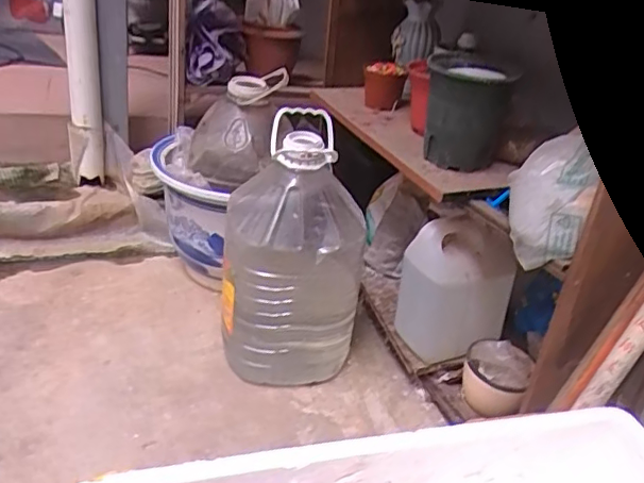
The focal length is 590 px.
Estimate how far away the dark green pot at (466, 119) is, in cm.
101.4
